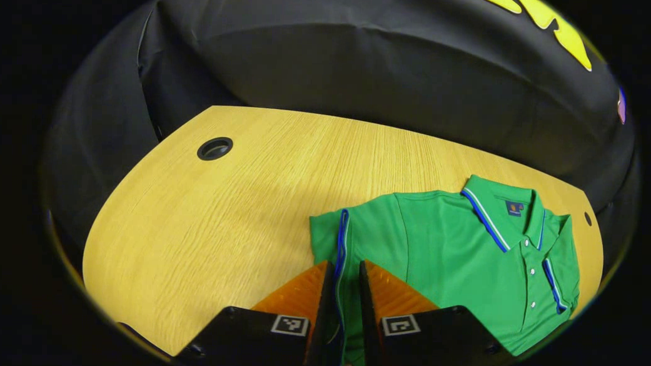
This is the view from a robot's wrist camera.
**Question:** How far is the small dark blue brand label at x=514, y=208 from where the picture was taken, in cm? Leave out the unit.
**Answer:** 18.3

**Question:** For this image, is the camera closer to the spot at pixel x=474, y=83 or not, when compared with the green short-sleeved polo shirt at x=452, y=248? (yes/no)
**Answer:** No

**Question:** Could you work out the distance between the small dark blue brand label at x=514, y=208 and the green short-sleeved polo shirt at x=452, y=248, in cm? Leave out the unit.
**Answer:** 15.0

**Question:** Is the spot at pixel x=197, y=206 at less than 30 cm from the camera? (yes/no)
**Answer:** Yes

